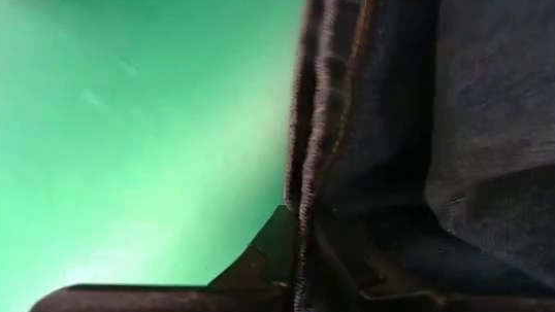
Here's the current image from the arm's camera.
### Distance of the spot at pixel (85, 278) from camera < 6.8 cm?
no

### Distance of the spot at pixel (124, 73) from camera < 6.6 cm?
no

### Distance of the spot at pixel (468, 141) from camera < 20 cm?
yes

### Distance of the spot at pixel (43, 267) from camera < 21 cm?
yes

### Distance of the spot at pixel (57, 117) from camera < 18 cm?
yes

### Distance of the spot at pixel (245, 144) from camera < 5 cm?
no

